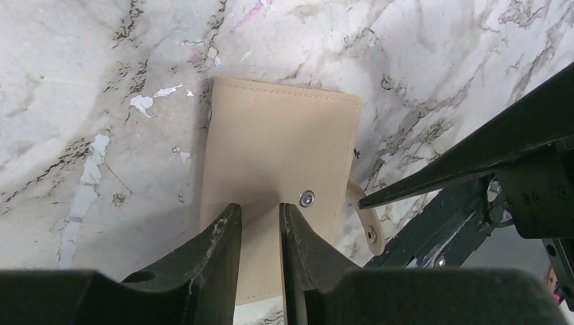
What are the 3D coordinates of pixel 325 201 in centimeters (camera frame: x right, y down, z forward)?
(1.9, 2.0, 17.5)

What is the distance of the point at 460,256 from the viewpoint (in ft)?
1.20

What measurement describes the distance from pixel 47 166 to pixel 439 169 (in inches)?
6.13

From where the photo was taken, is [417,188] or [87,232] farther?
[417,188]

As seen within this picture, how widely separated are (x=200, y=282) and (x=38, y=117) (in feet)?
0.27

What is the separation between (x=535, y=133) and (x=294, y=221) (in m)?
0.09

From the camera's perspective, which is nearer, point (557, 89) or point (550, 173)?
point (557, 89)

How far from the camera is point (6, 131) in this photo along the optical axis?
105mm

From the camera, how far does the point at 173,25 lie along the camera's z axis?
0.13 m

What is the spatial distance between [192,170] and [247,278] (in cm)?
5.9

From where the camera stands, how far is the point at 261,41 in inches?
6.03

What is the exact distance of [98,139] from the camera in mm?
122

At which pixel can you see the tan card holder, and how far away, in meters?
[280,140], 0.152 meters

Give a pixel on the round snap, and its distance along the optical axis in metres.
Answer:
(306, 198), 0.169 metres

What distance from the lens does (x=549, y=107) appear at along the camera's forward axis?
122mm

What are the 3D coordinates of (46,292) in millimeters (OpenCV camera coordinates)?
(-23, 12, 31)

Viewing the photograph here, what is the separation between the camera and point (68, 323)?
0.105 ft

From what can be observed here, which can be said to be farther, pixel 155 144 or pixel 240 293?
pixel 240 293

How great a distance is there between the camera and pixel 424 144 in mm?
264
